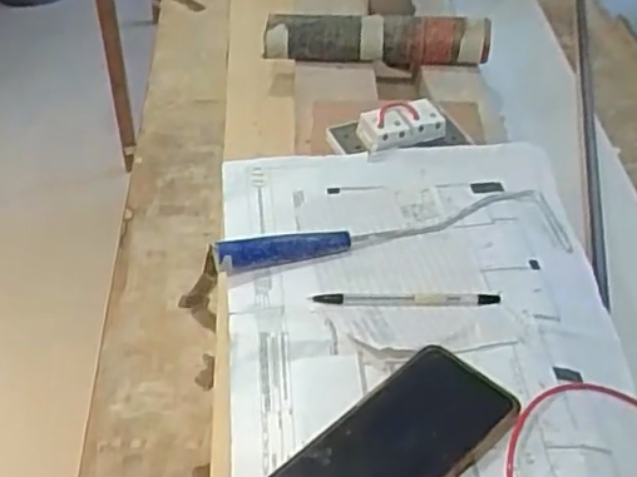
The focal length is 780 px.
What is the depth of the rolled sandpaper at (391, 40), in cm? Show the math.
Endpoints: (263, 40), (490, 43)
Real span ≈ 26.6 cm
Span in the image = √((490 − 263)² + (43 − 40)²) = 227 px
Depth = focal length × real span / span in the image = 780 × 26.6 / 227 = 91.4 cm
